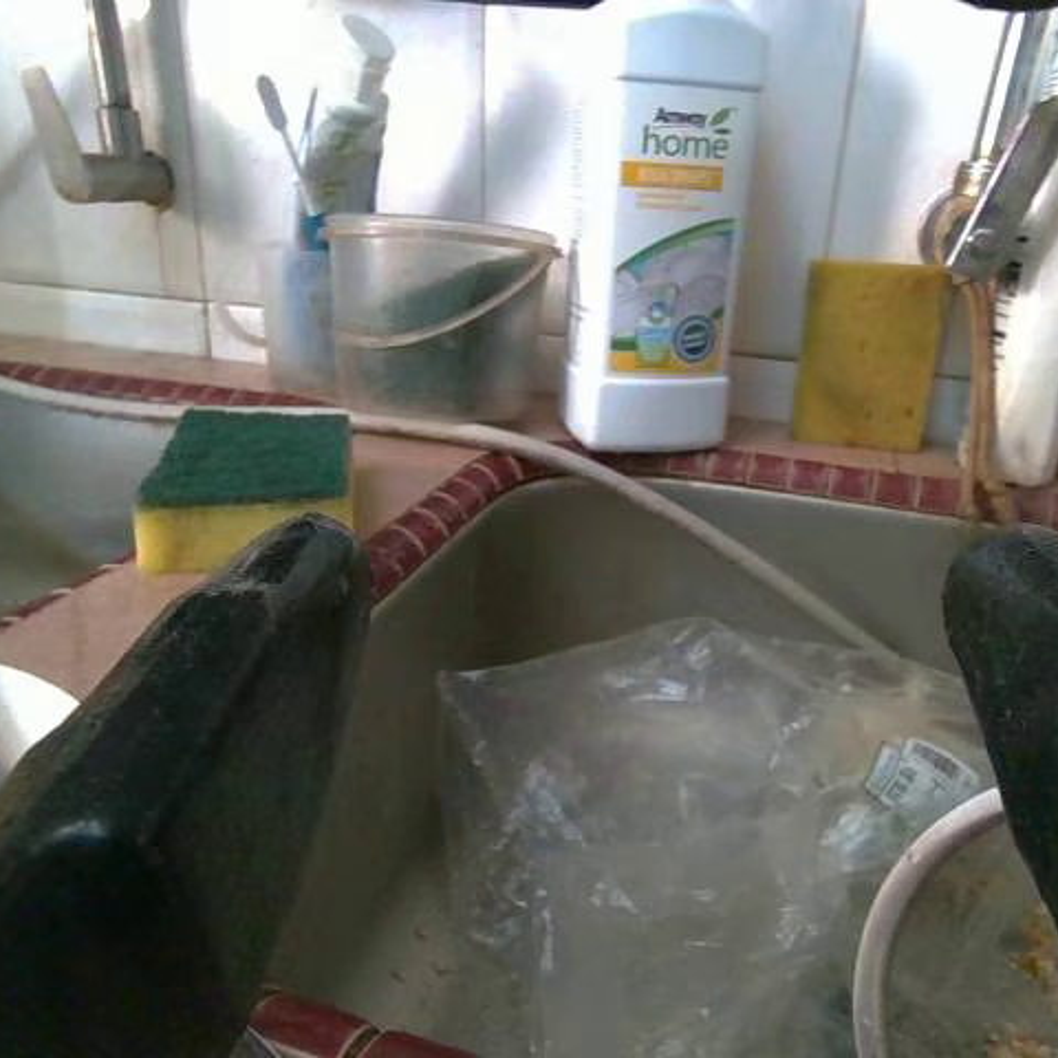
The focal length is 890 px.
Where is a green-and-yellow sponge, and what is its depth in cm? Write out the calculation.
Location: (236, 472)
Endpoints: (139, 491), (349, 491)
Apparent size = 349 - 139 = 210 px
Physical size: about 6.6 cm
Distance from the camera = focal length * physical size / apparent size = 890 * 6.6 / 210 = 28.0 cm
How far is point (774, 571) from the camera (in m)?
0.408
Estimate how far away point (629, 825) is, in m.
0.345
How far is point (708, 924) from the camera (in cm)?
30.2
